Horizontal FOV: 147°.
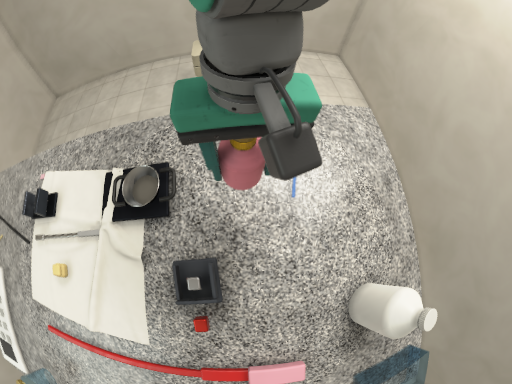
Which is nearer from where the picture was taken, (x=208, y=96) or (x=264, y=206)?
(x=208, y=96)

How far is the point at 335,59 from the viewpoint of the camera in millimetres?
1817

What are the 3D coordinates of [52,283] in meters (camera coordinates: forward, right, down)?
(0.330, -0.618, 0.278)

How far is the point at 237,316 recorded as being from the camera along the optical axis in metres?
0.38

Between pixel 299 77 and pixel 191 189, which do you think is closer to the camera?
pixel 299 77

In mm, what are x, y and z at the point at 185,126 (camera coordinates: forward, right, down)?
(153, -59, -55)

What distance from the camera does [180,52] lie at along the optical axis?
1602 mm

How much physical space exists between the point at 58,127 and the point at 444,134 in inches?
134.22

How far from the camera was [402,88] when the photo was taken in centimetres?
112.9

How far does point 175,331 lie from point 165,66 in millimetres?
2134

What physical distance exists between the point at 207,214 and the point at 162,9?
1.90 m

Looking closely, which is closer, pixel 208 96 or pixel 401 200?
pixel 208 96

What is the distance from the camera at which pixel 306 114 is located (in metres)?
0.16

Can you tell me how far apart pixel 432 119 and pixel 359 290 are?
1334 mm

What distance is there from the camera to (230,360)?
1.117 feet

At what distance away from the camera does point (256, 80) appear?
108mm

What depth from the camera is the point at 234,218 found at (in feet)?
1.47

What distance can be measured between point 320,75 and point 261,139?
2.04m

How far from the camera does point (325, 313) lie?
39.0 centimetres

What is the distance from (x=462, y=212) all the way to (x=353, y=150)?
108.1cm

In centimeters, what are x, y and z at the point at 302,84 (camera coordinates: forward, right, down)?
(15.7, 4.2, -9.6)

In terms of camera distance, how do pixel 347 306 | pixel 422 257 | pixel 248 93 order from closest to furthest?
pixel 248 93, pixel 347 306, pixel 422 257

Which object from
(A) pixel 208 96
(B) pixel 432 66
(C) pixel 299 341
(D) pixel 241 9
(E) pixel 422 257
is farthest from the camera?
(E) pixel 422 257
